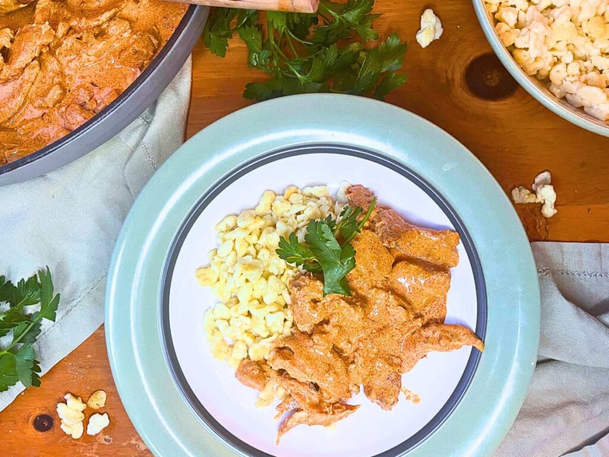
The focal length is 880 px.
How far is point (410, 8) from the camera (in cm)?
56.1
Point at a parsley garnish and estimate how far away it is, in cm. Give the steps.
Pixel: (327, 247)
Opposite edges: (306, 269), (376, 199)
Apparent size = sqrt((376 - 306)**2 + (269 - 199)**2) = 99 px
True size ~ 5.6 cm
Depth = focal length * true size / apparent size = 880 * 5.6 / 99 = 49.8 cm
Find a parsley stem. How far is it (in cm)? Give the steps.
Pixel: (363, 221)
Opposite edges: (344, 244), (376, 197)
Apparent size = sqrt((376 - 344)**2 + (244 - 197)**2) = 57 px
True size ~ 3.3 cm
Depth = focal length * true size / apparent size = 880 * 3.3 / 57 = 50.9 cm
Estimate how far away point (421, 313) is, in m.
0.521
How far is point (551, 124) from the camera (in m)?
0.558
